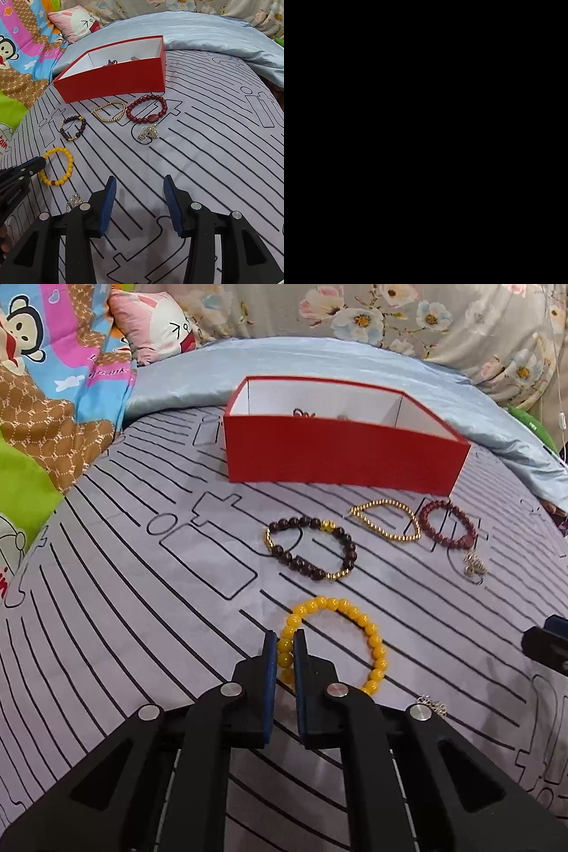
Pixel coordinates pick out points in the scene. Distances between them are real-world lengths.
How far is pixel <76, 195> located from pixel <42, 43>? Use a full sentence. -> A string stretched from pixel <76, 195> to pixel <42, 43> would measure 826 millimetres.
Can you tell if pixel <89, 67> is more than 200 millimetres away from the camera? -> Yes
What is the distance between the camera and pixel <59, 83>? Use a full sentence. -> From the lens, pixel <59, 83> is about 241 millimetres away.
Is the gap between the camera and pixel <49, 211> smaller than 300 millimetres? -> Yes
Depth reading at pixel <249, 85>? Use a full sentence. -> The range from the camera to pixel <249, 85> is 210 millimetres.
